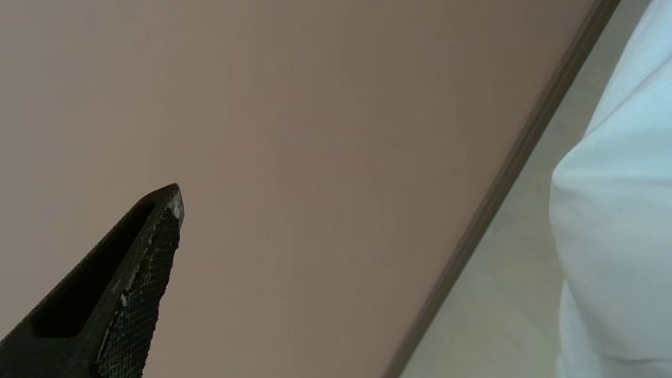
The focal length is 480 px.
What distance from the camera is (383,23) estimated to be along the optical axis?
0.72 m

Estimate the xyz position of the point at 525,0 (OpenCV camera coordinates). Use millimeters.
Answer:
(299, -295, 783)

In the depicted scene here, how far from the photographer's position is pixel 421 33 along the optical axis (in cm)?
74.7

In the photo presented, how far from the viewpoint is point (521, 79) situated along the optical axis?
831mm

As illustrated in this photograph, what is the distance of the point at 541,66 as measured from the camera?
831 millimetres

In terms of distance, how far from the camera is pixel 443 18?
0.75 metres

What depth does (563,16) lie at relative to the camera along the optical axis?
807mm

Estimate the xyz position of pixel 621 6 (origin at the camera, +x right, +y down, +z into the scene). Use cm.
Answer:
(45.4, -28.9, 79.1)

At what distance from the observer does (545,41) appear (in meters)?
0.81

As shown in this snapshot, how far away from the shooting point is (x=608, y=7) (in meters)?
0.81

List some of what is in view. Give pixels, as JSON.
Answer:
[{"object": "dark skirting strip", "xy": [493, 193]}, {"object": "pale floor strip", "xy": [485, 363]}, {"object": "plain pinkish-brown wall", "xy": [144, 58]}]
